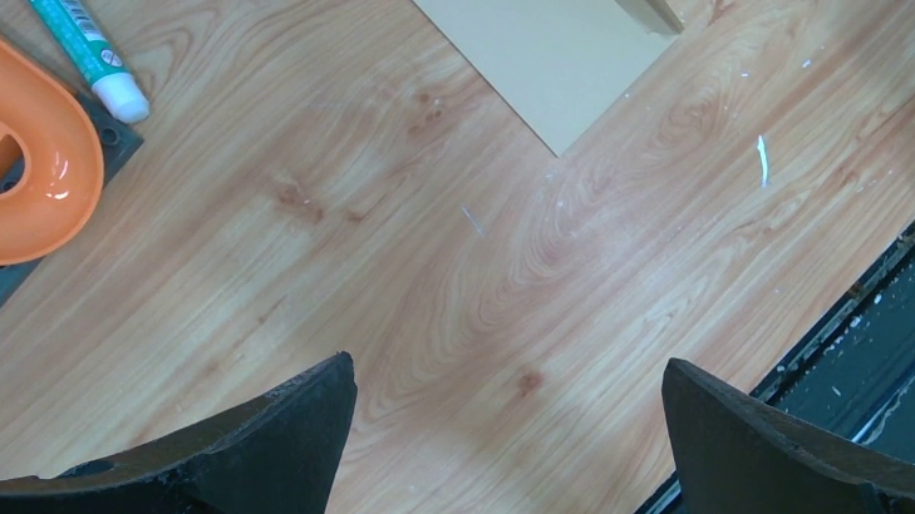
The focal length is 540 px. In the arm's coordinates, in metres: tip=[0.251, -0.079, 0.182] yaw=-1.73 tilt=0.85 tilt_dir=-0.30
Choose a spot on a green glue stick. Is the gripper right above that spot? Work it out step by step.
Green glue stick: pixel (117, 84)
Where the gripper would land: (459, 318)
Offset right in the image ≈ -0.169 m
Offset up in the image ≈ 0.115 m
Image right, in the arm's axes = (cos(yaw), sin(yaw)) = (cos(-1.73), sin(-1.73)) = (-0.159, -0.987)
Image up, in the arm's axes = (-sin(yaw), cos(yaw)) = (0.987, -0.159)
Move = offset right × image right + offset up × image up = -0.169 × (-0.159, -0.987) + 0.115 × (0.987, -0.159) = (0.140, 0.149) m
New position = tip + move = (0.251, -0.079) + (0.140, 0.149) = (0.391, 0.070) m
Length of the move = √(0.140² + 0.149²) = 0.204 m
Lined up (within 0.02 m)? 0.204 ≥ 0.02, so no
